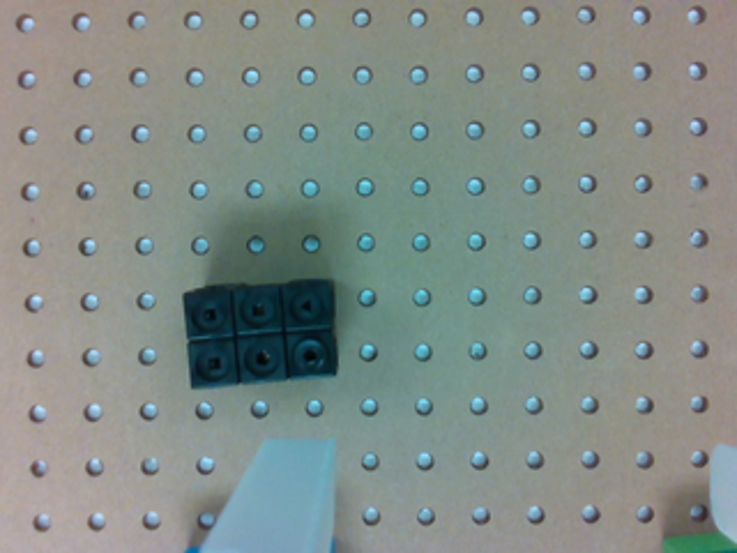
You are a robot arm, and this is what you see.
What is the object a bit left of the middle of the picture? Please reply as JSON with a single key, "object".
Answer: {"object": "a black block made up of six square sections, each with a round recess"}
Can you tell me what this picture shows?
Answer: A black block of six square sections sits on a tan board covered in evenly spaced pale dots, with pale gripper fingers reaching in at the bottom.
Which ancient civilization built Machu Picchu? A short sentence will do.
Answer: Machu Picchu was built by the Inca in the 15th century.
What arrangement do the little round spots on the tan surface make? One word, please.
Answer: Grid
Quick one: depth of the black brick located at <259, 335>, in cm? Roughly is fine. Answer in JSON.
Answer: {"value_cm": 29}
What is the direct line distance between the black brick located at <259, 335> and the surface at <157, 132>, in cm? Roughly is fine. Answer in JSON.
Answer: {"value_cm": 11}
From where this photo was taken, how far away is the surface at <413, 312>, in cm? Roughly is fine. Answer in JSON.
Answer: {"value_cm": 33}
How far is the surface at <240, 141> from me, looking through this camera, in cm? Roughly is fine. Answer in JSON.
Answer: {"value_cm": 32}
